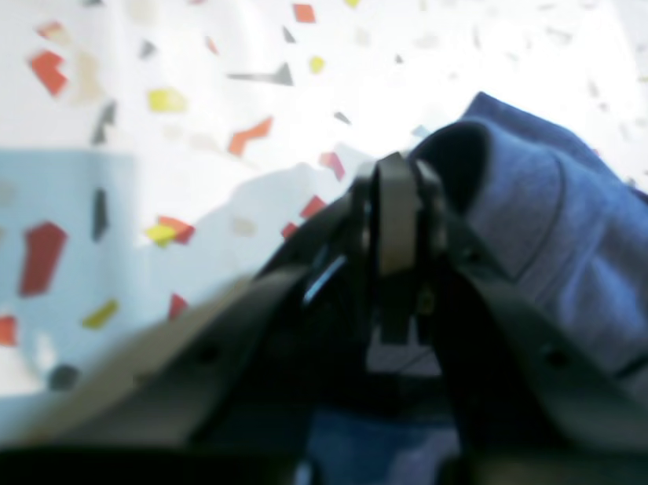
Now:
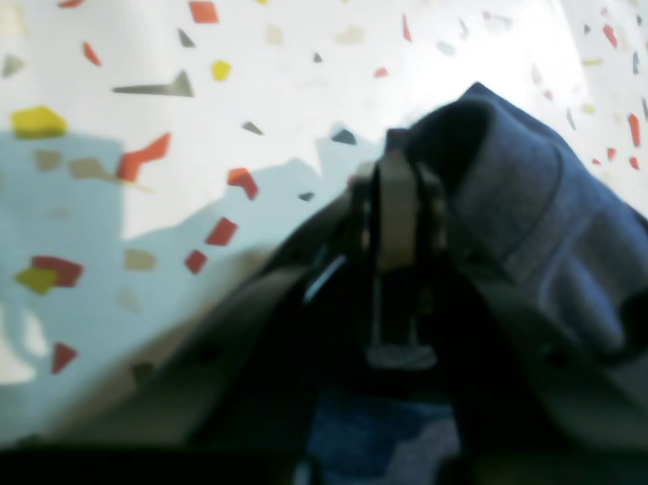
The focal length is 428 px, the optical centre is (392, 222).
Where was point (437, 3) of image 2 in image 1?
[504, 17]
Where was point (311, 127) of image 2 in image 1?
[391, 120]
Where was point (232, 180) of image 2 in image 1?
[323, 162]
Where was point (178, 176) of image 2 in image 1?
[278, 155]
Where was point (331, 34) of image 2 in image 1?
[410, 38]
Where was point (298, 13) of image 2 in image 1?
[383, 19]
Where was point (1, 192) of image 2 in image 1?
[132, 157]
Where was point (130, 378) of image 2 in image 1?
hidden
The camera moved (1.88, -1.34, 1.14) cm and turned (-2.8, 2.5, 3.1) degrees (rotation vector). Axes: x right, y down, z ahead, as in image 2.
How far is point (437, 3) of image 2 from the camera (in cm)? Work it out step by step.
Same point in image 1: (504, 17)
Lens distortion: small
Corrected for the turn = (504, 17) rotated by (2.8, -2.5, -3.1) degrees = (475, -13)
Disparity in x = 475 − 437 = 38 px
Pixels from centre = 475 − 392 = 83 px
Depth = (focal length × move right − pixels from centre × move ahead) / disparity = (428 × 1.88 − 83 × 1.14) / 38 = (804.64 − 94.62) / 38 = 710.02 / 38 = 18.7 cm
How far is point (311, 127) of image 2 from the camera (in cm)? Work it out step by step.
Same point in image 1: (391, 120)
Lens distortion: small
Corrected for the turn = (391, 120) rotated by (2.8, -2.5, -3.1) degrees = (366, 98)
Disparity in x = 366 − 311 = 55 px
Pixels from centre = 366 − 392 = -26 px
Depth = (focal length × move right − pixels from centre × move ahead) / disparity = (428 × 1.88 − (-26) × 1.14) / 55 = (804.64 − (-29.64)) / 55 = 834.28 / 55 = 15.2 cm
